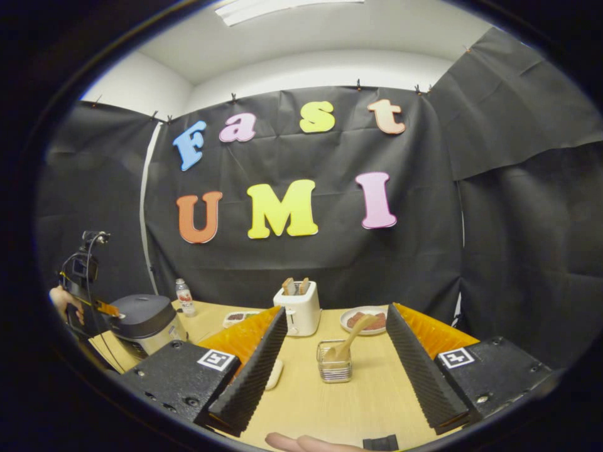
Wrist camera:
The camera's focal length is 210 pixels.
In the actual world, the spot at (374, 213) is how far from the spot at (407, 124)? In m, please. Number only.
0.635
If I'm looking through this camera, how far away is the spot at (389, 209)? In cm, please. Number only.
86.7
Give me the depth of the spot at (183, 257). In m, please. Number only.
0.989
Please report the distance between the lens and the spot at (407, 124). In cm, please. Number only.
87.2
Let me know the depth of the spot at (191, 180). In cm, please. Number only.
103.7
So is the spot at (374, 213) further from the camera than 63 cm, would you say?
Yes.
